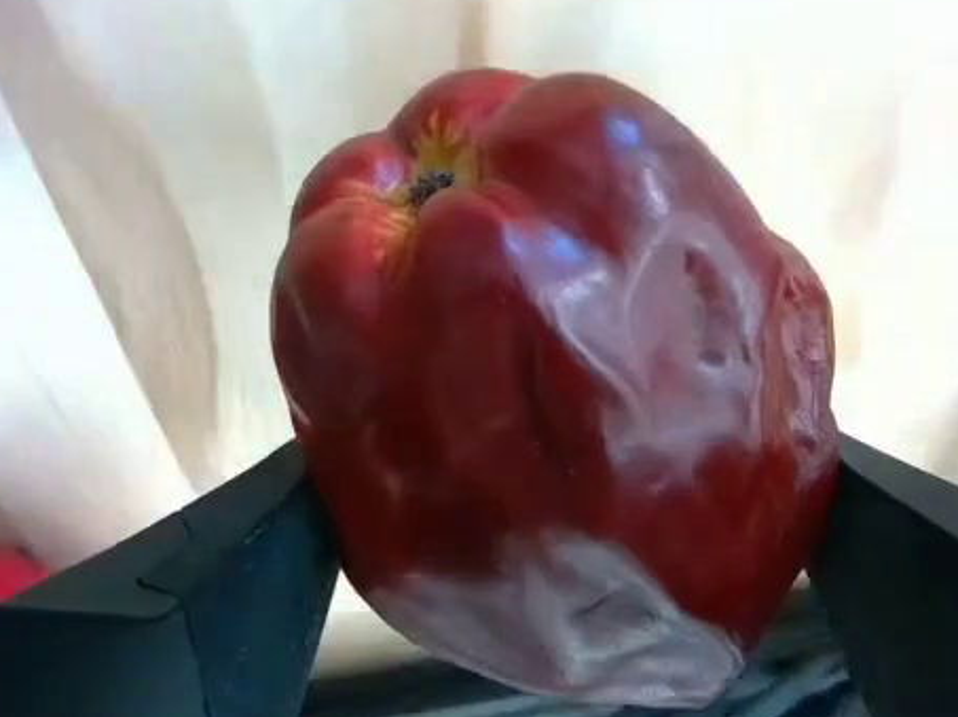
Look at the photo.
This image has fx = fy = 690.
**Looking at the red pepper at x=553, y=318, how wide is it?**
63 millimeters.

**How far from the camera would you say the red pepper at x=553, y=318 is?**
64 millimeters.

